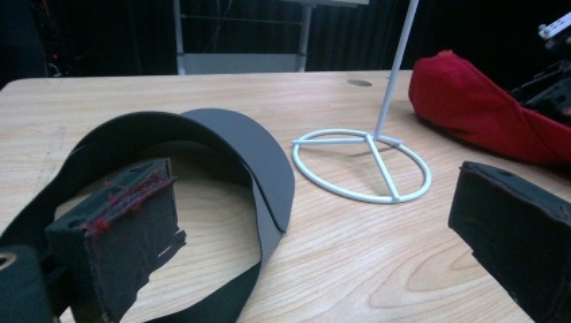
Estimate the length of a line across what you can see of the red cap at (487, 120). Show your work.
True size ≈ 6.6 cm
Opposite edges: (473, 144), (505, 92)
Size in the image = √((505 − 473)² + (144 − 92)²) = 61 px
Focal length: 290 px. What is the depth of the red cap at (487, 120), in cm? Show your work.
Distance = focal length × true size / size in the image = 290 × 6.6 / 61 = 31.4 cm
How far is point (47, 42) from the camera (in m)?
1.485
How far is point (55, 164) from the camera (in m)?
0.245
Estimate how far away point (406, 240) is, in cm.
20.6
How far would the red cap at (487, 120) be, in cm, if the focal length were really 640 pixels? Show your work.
Distance = focal length × true size / size in the image = 640 × 6.6 / 61 = 69.2 cm
